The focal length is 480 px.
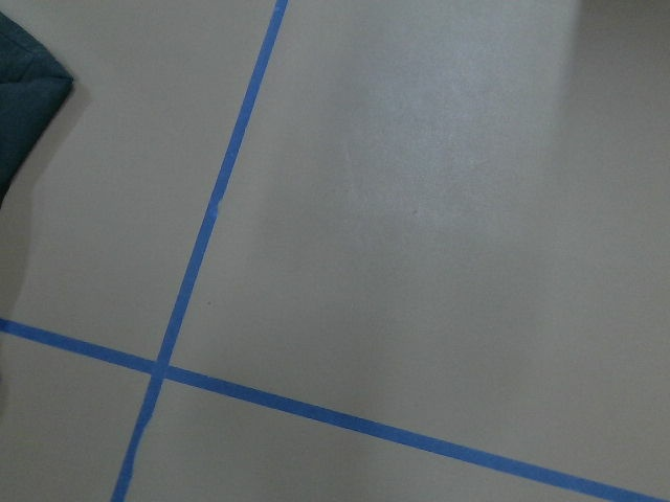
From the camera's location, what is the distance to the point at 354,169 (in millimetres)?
389

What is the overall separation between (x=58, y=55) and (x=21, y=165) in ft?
0.342

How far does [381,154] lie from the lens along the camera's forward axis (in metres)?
0.391

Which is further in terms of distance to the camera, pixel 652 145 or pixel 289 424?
pixel 652 145

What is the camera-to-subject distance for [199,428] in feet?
1.159

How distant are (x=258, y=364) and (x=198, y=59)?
0.263m

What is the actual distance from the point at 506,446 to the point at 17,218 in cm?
41.7

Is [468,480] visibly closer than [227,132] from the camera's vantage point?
Yes

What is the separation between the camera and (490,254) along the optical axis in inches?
14.58

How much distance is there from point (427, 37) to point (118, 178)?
28.3 cm

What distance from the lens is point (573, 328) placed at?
0.357 m

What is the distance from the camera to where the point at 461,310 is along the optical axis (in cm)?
36.3

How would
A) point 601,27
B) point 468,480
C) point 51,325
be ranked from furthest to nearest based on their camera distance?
point 601,27
point 51,325
point 468,480

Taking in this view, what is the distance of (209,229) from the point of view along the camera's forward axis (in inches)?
15.11

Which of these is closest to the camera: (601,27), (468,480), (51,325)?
(468,480)

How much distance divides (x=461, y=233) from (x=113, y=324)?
277 mm

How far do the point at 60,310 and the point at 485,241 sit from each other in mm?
333

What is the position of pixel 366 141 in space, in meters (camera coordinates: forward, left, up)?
(0.393, -0.025, 0.088)

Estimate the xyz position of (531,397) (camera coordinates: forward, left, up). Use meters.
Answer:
(0.348, -0.140, -0.107)

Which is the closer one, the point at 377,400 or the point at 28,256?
the point at 377,400

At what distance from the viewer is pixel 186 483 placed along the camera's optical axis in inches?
13.61

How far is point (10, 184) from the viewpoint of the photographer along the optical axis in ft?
1.312

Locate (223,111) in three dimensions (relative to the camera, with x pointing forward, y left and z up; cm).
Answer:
(40.4, 9.4, 11.5)
